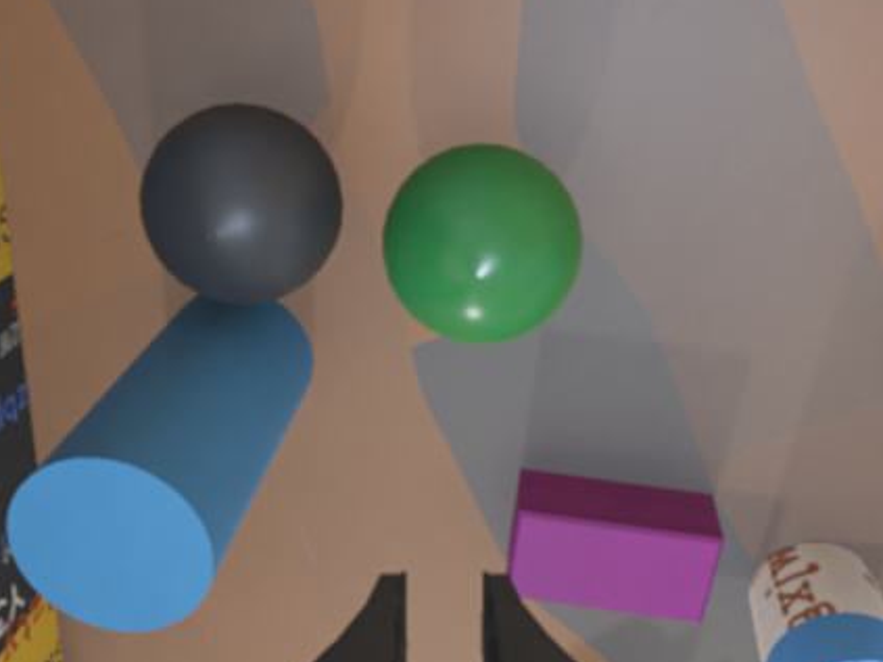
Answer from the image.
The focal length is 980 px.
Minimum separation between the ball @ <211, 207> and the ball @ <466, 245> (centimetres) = 0.9
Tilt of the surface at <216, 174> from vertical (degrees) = 56
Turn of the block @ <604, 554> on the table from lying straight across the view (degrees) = 6
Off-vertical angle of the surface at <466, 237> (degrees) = 67
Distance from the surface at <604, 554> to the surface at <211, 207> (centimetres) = 11.6
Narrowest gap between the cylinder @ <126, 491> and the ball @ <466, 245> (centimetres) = 3.1
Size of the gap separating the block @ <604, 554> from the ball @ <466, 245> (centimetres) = 4.4
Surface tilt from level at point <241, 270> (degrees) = 25
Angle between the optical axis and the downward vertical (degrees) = 25
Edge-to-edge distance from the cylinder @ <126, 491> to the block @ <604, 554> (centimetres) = 5.5
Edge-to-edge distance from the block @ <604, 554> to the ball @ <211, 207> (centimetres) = 7.0
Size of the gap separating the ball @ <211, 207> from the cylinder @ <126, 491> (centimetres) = 0.7
